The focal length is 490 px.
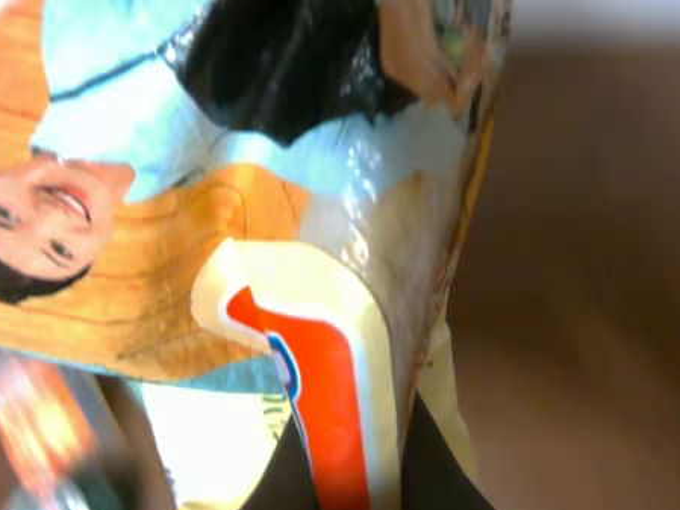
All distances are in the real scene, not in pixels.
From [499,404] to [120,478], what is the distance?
227 mm

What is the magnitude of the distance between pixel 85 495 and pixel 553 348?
27.6 cm

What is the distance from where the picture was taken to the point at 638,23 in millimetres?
333

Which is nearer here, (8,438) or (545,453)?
(545,453)

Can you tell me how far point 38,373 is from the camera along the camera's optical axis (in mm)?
299

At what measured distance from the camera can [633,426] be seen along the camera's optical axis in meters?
0.26

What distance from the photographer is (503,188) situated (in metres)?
0.31

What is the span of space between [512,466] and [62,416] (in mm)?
255

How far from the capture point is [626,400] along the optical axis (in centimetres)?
26.2

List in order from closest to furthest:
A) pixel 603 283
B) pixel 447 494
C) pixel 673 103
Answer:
pixel 447 494 → pixel 603 283 → pixel 673 103

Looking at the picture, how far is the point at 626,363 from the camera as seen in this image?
26.8 cm

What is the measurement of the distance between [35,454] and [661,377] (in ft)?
1.16

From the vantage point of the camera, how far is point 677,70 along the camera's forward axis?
318 millimetres

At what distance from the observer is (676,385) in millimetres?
260

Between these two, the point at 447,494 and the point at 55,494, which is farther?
the point at 55,494

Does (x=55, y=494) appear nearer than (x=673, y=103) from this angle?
Yes

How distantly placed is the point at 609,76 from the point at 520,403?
0.23 metres

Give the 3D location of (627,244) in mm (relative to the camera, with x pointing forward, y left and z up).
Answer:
(289, -171, 6)

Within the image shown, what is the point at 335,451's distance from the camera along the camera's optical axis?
0.06 metres

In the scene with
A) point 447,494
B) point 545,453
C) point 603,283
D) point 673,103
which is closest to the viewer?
point 447,494

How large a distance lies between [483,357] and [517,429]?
41mm

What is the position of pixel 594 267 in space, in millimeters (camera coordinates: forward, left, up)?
(288, -150, -7)

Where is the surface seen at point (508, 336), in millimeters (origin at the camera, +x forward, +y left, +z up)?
(284, -98, -47)
